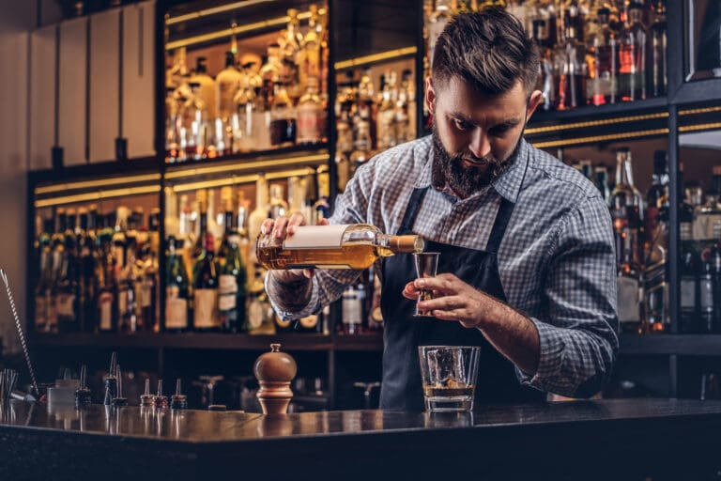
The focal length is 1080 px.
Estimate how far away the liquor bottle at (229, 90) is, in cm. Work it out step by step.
Endpoints: (234, 54), (217, 115)
True span ≈ 23.1 cm
Span in the image = √((234 − 217)² + (115 − 54)²) = 63 px
Distance from the camera = focal length × true span ÷ span in the image = 1080 × 23.1 ÷ 63 = 396.0 cm
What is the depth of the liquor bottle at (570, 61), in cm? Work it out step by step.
Endpoints: (569, 0), (571, 109)
True span ≈ 30.3 cm
Span in the image = √((571 − 569)² + (109 − 0)²) = 109 px
Distance from the camera = focal length × true span ÷ span in the image = 1080 × 30.3 ÷ 109 = 300.2 cm
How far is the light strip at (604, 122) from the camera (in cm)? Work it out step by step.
Endpoints: (525, 131), (667, 114)
True span ≈ 39.0 cm
Span in the image = √((667 − 525)² + (131 − 114)²) = 143 px
Distance from the camera = focal length × true span ÷ span in the image = 1080 × 39.0 ÷ 143 = 294.5 cm
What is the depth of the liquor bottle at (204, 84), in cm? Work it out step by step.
Endpoints: (196, 60), (216, 115)
True span ≈ 21.8 cm
Span in the image = √((216 − 196)² + (115 − 60)²) = 59 px
Distance from the camera = focal length × true span ÷ span in the image = 1080 × 21.8 ÷ 59 = 399.1 cm
